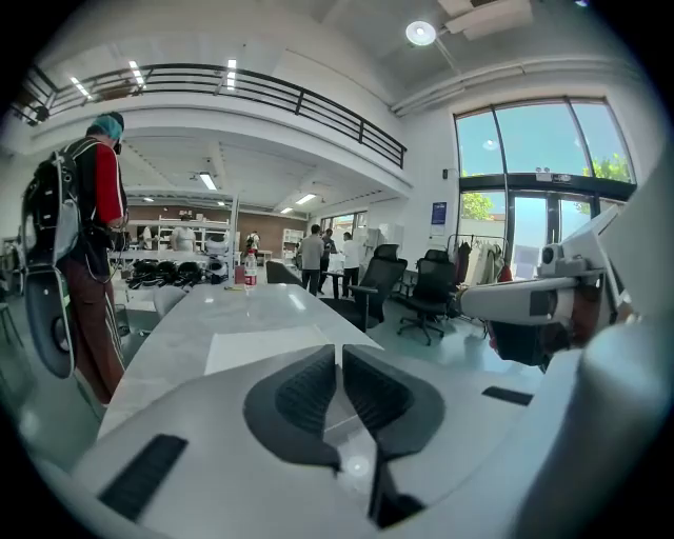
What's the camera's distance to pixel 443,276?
1.90 meters from the camera.

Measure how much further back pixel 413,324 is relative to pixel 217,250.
Depth difference is 0.41 meters.

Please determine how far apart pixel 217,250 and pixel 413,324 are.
It's about 2.82 meters.

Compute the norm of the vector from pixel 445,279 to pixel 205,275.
About 3.19 meters apart.

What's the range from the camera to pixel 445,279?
Somewhere near 1.87 meters.

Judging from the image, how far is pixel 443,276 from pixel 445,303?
That's roughly 0.37 meters.

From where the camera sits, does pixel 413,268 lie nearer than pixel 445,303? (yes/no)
No

